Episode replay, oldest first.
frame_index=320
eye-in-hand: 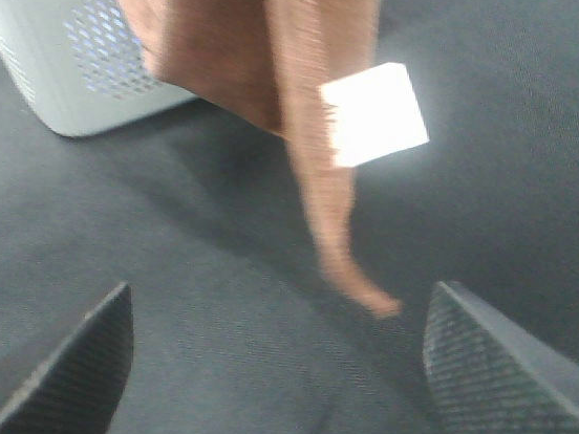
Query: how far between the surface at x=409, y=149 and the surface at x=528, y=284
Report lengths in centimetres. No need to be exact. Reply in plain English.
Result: I get 11 centimeters.
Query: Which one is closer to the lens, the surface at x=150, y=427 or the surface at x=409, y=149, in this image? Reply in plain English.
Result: The surface at x=150, y=427 is closest.
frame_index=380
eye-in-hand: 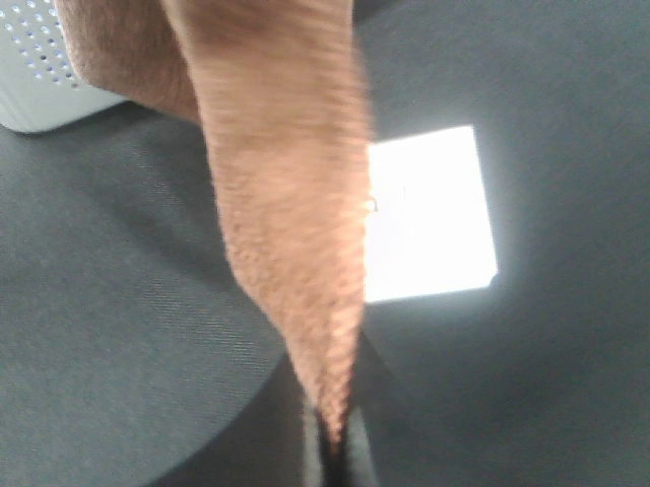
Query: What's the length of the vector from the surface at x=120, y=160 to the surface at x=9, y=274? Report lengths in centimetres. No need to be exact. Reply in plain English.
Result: Best guess: 9 centimeters.
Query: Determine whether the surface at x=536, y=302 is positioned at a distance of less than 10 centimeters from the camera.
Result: no
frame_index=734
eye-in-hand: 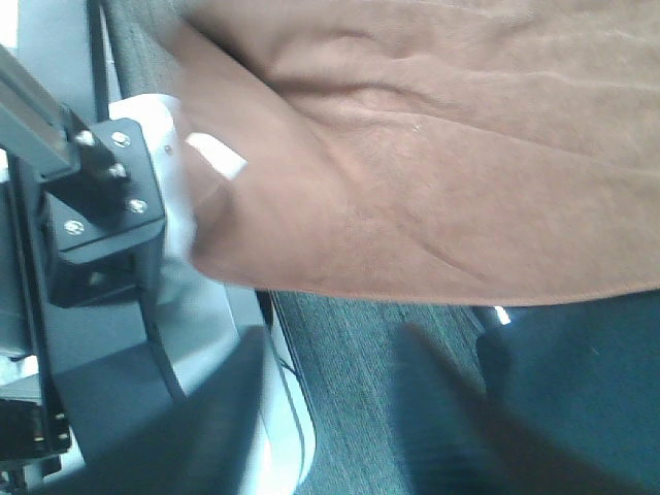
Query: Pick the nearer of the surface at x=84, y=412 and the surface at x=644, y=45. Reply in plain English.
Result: The surface at x=84, y=412 is closer to the camera.
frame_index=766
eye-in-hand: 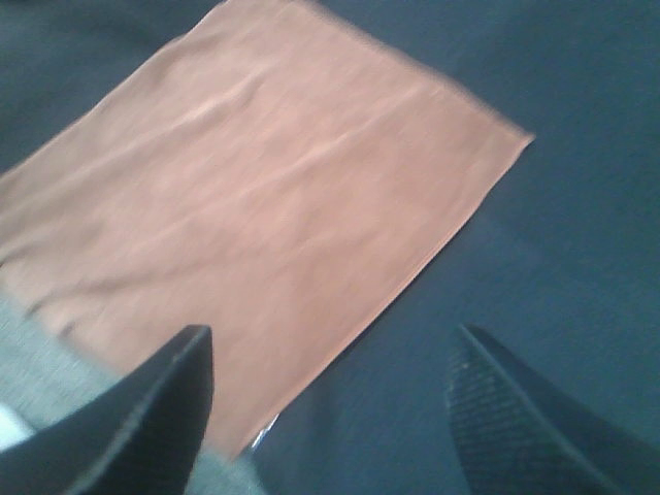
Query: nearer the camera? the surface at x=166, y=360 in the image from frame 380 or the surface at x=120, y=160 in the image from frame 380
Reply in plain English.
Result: That would be the surface at x=166, y=360 in the image from frame 380.
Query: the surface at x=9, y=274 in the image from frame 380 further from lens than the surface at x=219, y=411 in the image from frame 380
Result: yes
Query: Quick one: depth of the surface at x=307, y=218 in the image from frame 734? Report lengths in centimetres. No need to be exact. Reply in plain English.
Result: Depth: 31 centimeters.
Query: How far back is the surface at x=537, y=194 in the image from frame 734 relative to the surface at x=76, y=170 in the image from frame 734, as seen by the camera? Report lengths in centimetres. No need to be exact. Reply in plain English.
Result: The surface at x=537, y=194 in the image from frame 734 sits 8 centimeters further back.
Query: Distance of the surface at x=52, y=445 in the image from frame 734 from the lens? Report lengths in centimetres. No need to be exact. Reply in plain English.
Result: About 26 centimeters.
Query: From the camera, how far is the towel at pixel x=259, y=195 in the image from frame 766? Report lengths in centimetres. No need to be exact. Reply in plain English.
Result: 38 centimeters from the camera.
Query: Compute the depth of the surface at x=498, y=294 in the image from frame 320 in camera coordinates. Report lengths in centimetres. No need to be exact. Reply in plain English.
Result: The depth is 29 centimeters.
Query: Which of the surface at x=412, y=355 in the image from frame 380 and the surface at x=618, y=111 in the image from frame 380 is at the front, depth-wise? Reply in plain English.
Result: The surface at x=412, y=355 in the image from frame 380 is nearer.
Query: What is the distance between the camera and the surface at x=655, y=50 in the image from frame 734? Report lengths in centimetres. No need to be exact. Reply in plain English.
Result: The depth is 33 centimeters.
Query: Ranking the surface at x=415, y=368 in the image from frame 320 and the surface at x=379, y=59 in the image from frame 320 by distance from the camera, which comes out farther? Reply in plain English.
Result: the surface at x=379, y=59 in the image from frame 320
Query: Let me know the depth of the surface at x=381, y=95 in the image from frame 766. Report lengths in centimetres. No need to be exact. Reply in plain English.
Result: It's roughly 42 centimeters from the lens.
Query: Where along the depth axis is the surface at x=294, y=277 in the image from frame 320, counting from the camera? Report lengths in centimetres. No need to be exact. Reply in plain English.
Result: Around 30 centimeters.
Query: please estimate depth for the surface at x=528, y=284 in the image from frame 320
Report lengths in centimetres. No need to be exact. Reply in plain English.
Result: Approximately 29 centimeters.
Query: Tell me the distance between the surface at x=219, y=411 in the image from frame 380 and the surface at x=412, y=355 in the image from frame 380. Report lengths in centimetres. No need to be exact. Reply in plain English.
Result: Straight line: 10 centimeters.
